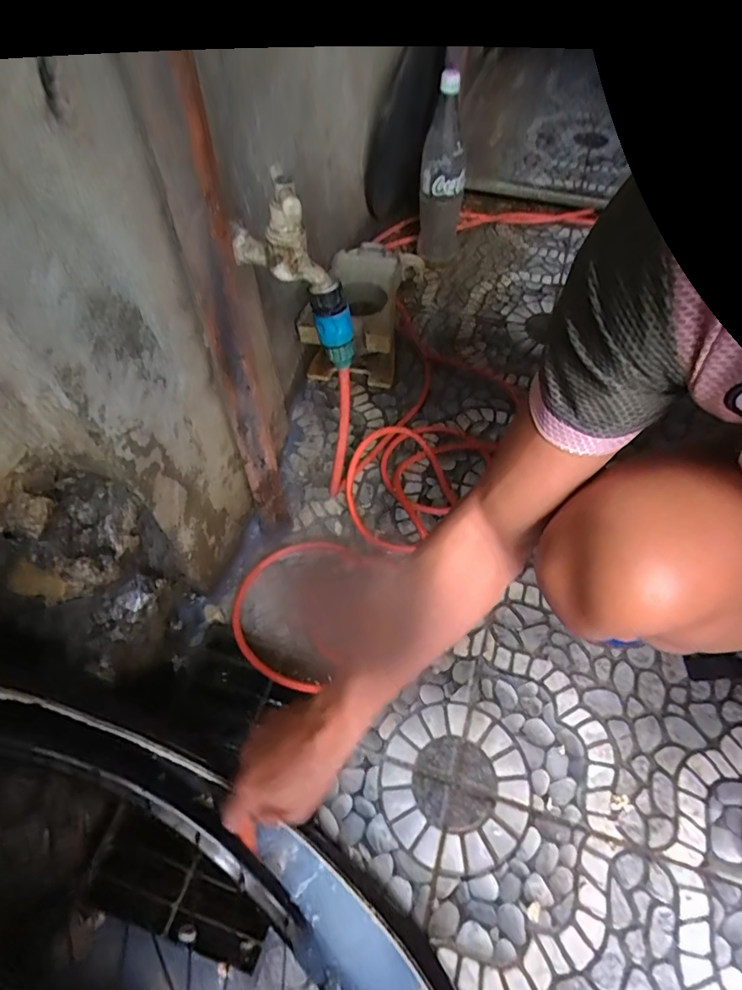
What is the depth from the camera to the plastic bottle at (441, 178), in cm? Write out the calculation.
Edges: (446, 68), (439, 265)
Physical span across the line of sight ≈ 37.4 cm
Span in the image = √((446 − 439)² + (265 − 68)²) = 197 px
Focal length ≈ 510 px
Depth = focal length × physical span ÷ span in the image = 510 × 37.4 ÷ 197 = 96.8 cm
